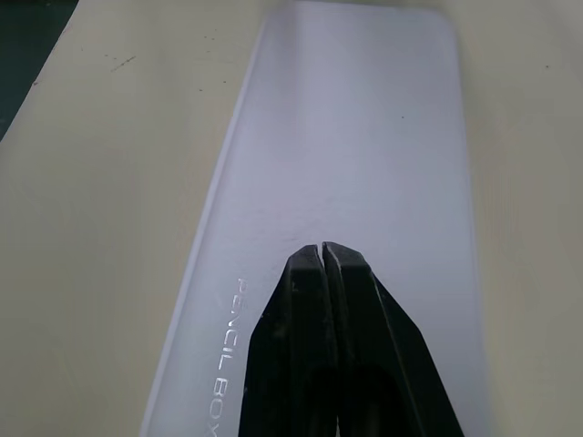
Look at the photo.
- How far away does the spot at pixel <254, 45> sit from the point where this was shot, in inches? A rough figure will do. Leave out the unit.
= 7
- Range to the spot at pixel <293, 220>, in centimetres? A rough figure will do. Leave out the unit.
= 11
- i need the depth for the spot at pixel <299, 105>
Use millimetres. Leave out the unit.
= 152
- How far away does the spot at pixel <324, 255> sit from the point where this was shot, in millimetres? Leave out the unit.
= 86
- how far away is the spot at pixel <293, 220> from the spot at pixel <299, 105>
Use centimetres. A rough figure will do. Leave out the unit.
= 6
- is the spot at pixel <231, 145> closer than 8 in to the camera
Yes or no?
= yes
